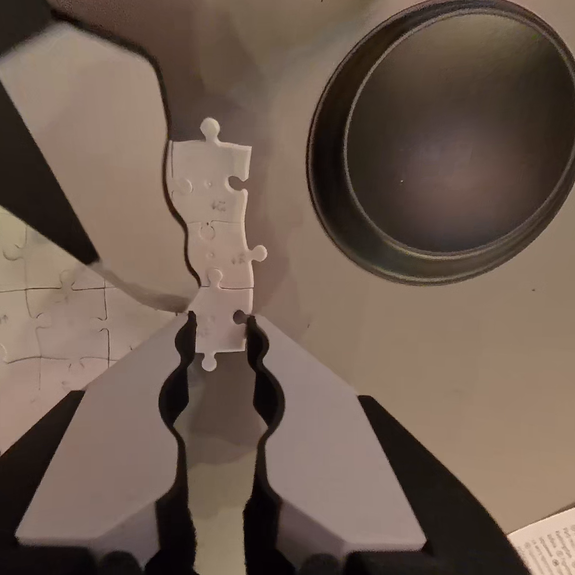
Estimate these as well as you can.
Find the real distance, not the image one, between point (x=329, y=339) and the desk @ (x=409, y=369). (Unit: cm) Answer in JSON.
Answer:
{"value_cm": 3.4}
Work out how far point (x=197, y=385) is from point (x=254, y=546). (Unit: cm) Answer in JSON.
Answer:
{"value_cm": 7.8}
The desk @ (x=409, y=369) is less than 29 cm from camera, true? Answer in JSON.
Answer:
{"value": true}
